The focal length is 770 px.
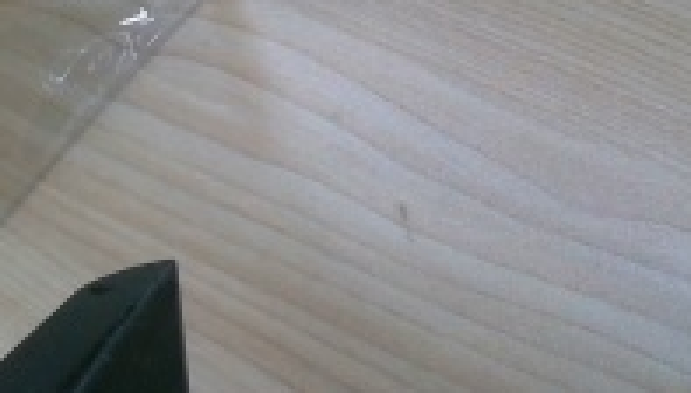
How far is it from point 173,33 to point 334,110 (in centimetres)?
5.4

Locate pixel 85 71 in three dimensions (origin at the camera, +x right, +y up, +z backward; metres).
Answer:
(-0.070, 0.034, -0.216)

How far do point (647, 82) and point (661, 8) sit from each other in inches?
0.90

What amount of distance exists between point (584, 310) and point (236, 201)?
0.282ft

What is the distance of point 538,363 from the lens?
6.20 inches

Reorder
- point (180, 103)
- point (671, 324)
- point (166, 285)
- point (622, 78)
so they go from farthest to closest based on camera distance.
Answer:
point (180, 103)
point (622, 78)
point (671, 324)
point (166, 285)

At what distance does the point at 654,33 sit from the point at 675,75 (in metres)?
0.013

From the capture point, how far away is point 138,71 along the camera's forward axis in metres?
0.213

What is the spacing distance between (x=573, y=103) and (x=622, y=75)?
0.015 meters

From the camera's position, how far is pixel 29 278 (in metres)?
0.190

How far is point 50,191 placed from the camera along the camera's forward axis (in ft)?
0.658

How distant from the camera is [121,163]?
0.200 meters

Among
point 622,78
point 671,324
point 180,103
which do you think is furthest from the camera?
point 180,103

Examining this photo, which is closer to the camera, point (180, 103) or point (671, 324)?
point (671, 324)

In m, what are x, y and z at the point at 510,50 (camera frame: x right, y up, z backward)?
(0.042, 0.037, -0.194)

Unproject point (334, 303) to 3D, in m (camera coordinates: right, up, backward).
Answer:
(-0.002, -0.024, -0.172)

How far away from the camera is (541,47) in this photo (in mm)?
193

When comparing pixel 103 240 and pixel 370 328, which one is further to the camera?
pixel 103 240

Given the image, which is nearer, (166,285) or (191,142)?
(166,285)

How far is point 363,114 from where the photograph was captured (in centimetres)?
19.4

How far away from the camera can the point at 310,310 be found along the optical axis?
0.567 ft

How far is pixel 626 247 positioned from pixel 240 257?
0.089 m

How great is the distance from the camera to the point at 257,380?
168mm
